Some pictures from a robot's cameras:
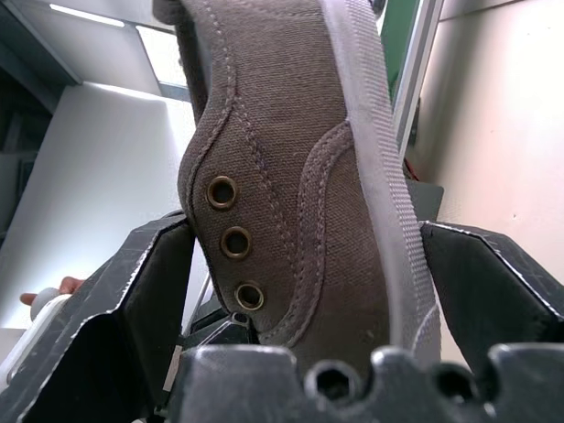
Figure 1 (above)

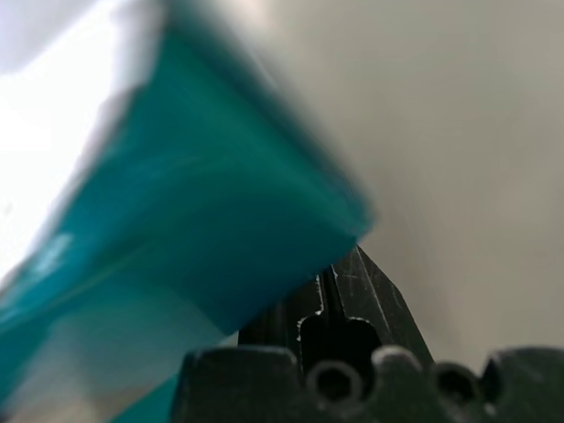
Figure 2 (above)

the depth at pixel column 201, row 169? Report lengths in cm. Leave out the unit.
6.5
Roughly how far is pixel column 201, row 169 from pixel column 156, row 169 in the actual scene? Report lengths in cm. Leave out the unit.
0.8
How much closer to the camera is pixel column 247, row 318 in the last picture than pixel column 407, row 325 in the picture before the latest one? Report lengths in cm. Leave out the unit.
2.3
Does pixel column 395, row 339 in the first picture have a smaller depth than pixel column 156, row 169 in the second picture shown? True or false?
False.
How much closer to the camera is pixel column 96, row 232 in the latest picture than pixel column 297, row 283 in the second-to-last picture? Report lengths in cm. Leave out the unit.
2.9
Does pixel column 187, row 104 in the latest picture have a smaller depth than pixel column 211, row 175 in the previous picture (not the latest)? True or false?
True.
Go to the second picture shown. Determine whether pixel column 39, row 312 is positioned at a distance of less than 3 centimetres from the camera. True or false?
False.
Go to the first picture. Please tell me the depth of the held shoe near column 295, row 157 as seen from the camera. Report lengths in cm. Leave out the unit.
9.2
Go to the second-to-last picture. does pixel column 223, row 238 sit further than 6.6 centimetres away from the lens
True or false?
True.
